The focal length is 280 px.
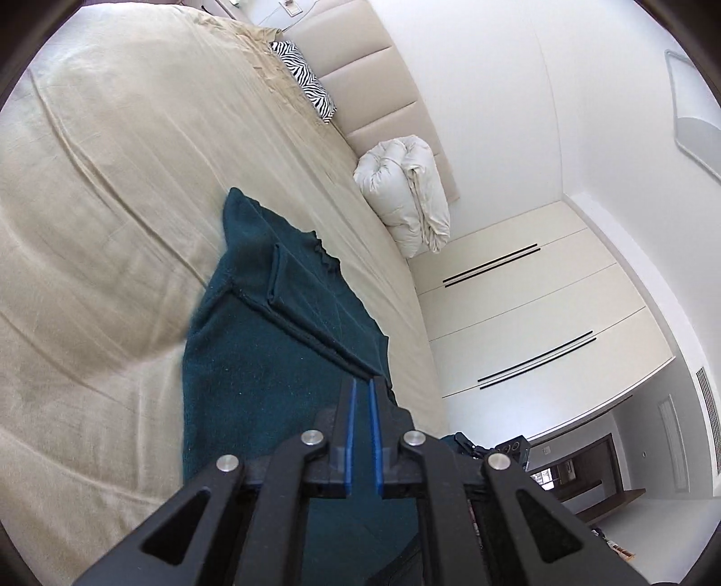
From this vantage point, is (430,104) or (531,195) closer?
(430,104)

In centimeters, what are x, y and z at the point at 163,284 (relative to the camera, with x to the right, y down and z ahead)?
(-16.5, -2.1, 18.7)

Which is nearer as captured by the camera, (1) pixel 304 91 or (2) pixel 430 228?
(1) pixel 304 91

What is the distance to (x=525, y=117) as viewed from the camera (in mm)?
1538

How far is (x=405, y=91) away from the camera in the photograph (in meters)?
1.375

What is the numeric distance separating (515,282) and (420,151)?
1.342m

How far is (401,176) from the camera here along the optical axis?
1316 mm

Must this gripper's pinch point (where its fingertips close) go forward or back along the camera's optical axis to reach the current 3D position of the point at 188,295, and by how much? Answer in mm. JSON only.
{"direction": "forward", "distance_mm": 79}

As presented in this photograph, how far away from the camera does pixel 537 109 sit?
1.453 meters

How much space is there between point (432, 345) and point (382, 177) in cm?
135.7

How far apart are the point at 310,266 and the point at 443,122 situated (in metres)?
1.901

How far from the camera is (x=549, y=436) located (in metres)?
1.348

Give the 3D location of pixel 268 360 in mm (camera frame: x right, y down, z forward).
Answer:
(-95, 52, 272)

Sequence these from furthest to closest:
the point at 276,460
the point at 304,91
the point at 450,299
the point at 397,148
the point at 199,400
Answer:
the point at 450,299 > the point at 397,148 > the point at 304,91 > the point at 199,400 > the point at 276,460

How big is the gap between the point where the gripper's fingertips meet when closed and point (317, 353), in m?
0.248

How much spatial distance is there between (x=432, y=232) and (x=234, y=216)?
1447 mm

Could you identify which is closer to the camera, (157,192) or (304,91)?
(157,192)

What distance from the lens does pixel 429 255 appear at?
2.658 meters

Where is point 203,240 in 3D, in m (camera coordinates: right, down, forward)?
(-0.165, -0.074, 0.249)

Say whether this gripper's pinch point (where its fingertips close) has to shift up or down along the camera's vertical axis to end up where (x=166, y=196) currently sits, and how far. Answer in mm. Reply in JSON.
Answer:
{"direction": "up", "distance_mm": 148}

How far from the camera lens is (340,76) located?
124.9 centimetres

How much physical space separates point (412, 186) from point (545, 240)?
158.5 centimetres

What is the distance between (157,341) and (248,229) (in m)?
0.192

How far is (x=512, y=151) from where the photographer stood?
1809 millimetres

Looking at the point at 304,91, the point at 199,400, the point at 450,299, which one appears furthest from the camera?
the point at 450,299

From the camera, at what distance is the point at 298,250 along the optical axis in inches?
16.84

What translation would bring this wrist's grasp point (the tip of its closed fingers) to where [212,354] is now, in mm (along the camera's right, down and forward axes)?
(-124, 2, 74)
